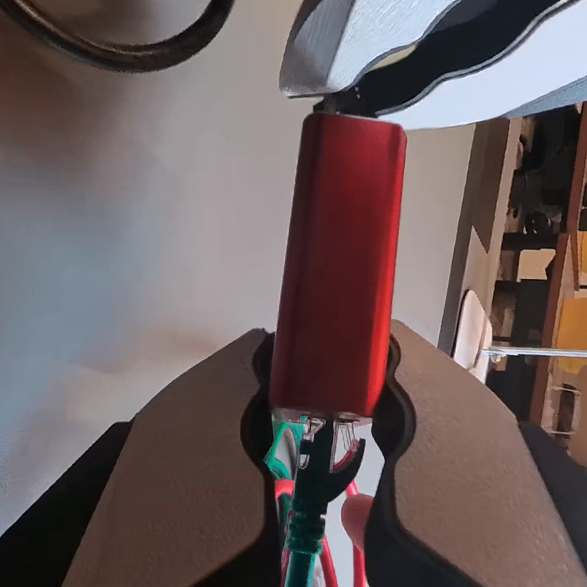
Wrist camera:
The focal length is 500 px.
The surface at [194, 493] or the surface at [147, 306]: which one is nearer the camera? The surface at [194, 493].
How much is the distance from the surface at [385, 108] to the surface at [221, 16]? Roughly 2.5 inches.
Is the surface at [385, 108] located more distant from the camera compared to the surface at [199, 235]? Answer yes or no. No.
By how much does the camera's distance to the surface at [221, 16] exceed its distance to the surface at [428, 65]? Roughly 1.1 inches.
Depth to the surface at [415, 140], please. Roughly 13.7 inches.
